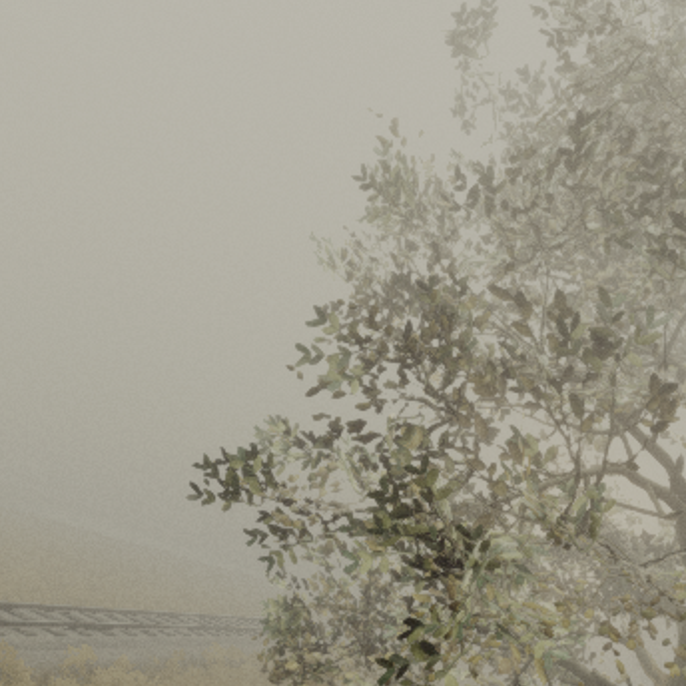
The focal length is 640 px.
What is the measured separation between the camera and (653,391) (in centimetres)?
666

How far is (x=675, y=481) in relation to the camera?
8.80 m

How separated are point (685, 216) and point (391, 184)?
3315 millimetres

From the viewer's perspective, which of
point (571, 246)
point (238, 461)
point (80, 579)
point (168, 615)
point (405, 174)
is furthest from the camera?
point (80, 579)

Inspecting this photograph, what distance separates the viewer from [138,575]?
3500cm

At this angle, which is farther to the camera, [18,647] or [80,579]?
[80,579]

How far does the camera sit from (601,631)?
16.1ft

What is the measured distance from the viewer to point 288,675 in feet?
34.2

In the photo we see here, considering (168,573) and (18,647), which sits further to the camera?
(168,573)

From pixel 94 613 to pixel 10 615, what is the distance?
3.82 metres

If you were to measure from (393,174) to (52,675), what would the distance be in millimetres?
13538

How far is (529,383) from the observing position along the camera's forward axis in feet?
22.6

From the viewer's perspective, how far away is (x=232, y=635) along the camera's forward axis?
82.1 ft

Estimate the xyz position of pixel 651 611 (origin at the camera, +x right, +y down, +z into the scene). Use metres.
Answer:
(2.66, 2.33, 5.21)

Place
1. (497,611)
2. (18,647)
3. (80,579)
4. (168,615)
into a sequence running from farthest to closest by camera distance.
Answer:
(80,579)
(168,615)
(18,647)
(497,611)

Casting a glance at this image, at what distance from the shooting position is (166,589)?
1332 inches

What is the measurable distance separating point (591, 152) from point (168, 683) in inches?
663

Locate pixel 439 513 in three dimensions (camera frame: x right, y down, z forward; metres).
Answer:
(0.89, 1.60, 5.70)

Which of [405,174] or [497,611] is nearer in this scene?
[497,611]

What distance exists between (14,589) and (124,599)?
5294 millimetres

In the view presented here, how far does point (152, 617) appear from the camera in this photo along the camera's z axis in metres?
23.2

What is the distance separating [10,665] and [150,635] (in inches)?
313

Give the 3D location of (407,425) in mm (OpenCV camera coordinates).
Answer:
(705, 936, 6820)
